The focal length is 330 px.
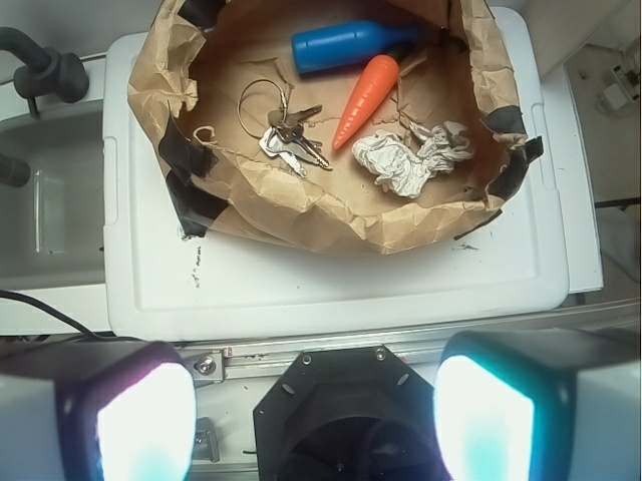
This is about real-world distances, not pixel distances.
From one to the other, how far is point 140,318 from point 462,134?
31.7cm

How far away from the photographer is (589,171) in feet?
0.970

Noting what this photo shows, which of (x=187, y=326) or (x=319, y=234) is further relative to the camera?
(x=187, y=326)

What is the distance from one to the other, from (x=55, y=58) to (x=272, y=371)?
14.27 inches

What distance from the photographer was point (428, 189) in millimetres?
283

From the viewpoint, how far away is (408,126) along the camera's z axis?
29.7cm

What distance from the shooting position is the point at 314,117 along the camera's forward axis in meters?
0.303

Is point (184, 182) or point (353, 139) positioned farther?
point (353, 139)

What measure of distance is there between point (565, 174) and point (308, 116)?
9.76 inches

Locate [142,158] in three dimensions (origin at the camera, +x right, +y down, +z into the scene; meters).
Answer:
(-0.150, -0.080, 0.301)

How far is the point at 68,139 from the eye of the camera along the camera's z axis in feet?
1.075

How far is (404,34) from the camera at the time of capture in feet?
0.912

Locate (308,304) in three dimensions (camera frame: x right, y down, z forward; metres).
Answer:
(0.003, 0.051, 0.288)

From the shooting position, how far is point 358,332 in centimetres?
28.7

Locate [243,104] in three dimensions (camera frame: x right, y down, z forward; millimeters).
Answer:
(-57, -130, 302)

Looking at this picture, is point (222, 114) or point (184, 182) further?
point (222, 114)

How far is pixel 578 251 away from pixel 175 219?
0.372 metres

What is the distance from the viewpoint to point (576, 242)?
290mm

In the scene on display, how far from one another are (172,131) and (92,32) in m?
0.231

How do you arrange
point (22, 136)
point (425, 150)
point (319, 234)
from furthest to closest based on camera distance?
point (22, 136) > point (425, 150) > point (319, 234)

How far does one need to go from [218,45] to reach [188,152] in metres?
0.172

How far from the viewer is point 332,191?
0.297m

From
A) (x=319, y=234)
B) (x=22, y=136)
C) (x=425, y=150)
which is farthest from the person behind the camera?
(x=22, y=136)
